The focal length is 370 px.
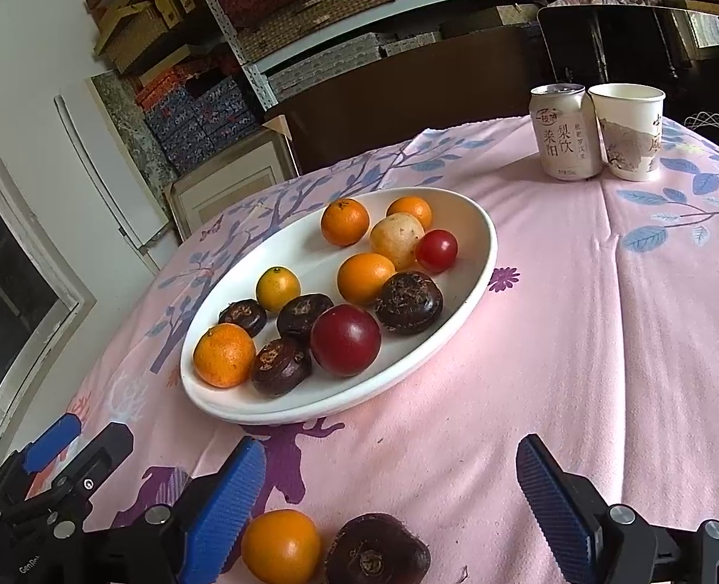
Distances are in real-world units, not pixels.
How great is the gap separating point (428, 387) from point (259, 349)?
0.15 meters

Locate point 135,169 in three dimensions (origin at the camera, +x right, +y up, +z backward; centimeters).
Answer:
(-97.9, 56.2, -132.6)

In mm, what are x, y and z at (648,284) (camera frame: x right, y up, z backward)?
(174, 11, -173)

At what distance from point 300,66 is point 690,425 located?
133.9 cm

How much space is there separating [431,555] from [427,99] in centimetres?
113.9

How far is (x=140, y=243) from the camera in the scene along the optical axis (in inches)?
53.38

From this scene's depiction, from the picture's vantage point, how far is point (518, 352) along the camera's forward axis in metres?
0.19

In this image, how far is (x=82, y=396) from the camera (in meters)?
0.39

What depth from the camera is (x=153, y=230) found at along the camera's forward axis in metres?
1.42

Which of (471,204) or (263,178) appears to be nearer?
(471,204)

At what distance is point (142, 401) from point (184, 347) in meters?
0.12

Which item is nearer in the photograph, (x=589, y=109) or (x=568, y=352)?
(x=568, y=352)

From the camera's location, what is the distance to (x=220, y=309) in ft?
1.07

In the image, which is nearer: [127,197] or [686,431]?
[686,431]

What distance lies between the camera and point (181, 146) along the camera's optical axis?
1.41 m

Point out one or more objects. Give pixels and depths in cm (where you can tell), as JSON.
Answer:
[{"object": "cloth", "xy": [479, 492], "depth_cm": 13.8}, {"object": "paper cup", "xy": [630, 132], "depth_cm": 22.9}, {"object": "big water chestnut", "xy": [377, 559]}, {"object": "pink drink can", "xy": [566, 133], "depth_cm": 27.2}]

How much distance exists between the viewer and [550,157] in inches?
11.85

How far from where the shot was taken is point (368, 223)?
344mm
